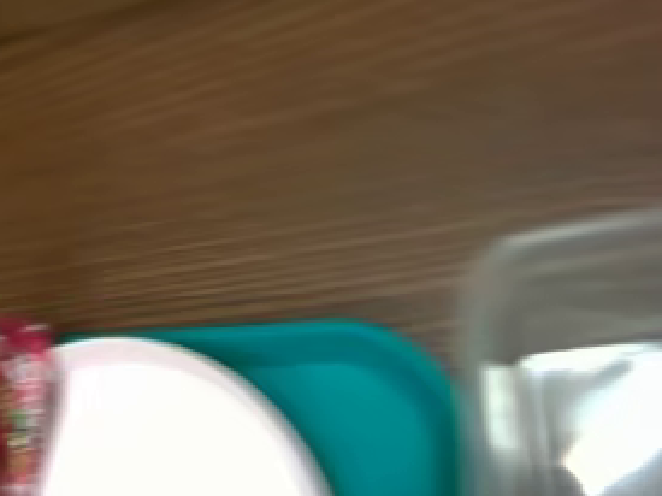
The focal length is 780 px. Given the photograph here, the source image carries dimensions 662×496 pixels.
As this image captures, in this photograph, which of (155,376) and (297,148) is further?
(297,148)

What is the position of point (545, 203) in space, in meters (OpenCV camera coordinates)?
(0.076, -0.016, 0.308)

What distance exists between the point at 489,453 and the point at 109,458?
0.474ft

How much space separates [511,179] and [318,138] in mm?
78

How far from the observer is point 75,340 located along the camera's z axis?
1.082ft

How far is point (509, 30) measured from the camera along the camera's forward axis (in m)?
0.33

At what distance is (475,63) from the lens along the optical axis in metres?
0.33

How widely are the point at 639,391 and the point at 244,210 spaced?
0.521 ft

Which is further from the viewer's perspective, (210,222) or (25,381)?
(210,222)

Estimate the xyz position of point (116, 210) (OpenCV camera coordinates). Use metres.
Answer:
(-0.097, -0.017, 0.346)

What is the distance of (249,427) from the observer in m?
0.28

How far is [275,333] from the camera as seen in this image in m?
0.30

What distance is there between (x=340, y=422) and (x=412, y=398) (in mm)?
28

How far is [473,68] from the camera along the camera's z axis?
330 millimetres

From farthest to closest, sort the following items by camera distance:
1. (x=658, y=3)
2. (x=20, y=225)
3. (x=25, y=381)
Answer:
(x=20, y=225), (x=658, y=3), (x=25, y=381)

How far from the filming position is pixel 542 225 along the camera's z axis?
0.31m

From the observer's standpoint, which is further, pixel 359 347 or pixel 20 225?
pixel 20 225

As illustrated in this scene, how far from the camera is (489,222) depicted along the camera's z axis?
1.015 feet

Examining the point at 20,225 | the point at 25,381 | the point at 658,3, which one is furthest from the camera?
the point at 20,225

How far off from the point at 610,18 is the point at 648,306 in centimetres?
11.7

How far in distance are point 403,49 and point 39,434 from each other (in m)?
0.22

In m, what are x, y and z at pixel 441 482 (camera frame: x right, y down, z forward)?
(0.036, 0.081, 0.279)

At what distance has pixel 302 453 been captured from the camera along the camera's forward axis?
27.5 cm
